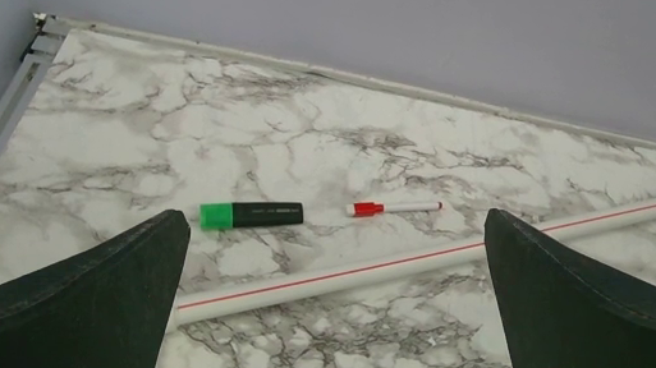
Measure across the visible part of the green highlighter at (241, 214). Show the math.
True span ≈ 10.1 cm
Endpoints: (201, 217), (302, 211)
Span in pixels = √((302 − 201)² + (217 − 211)²) = 101 px
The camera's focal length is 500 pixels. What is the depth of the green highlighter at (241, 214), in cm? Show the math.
Distance from the camera = focal length × true span / span in pixels = 500 × 10.1 / 101 = 50.0 cm
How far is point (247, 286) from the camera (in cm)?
46.2
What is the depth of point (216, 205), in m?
0.505
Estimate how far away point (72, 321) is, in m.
0.091
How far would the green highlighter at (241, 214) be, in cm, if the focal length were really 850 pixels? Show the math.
Distance from the camera = focal length × true span / span in pixels = 850 × 10.1 / 101 = 85.0 cm
